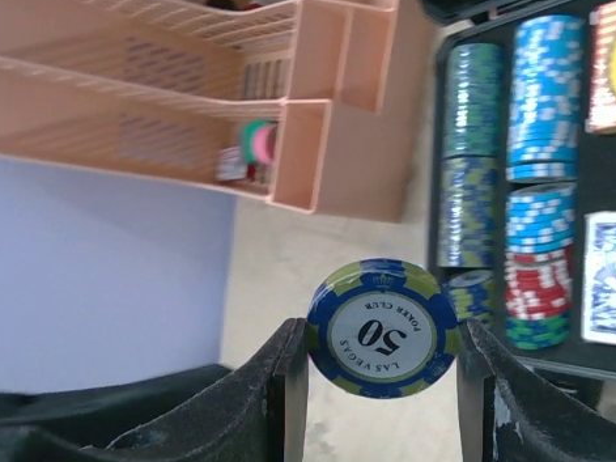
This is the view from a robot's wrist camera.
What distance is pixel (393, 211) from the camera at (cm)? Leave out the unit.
46.8
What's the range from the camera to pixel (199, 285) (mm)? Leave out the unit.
749
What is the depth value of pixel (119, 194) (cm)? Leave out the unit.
69.2
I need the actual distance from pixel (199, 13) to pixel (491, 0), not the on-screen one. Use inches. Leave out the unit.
12.5
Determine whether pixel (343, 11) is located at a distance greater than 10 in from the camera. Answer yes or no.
Yes.
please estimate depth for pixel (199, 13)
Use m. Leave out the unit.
0.570
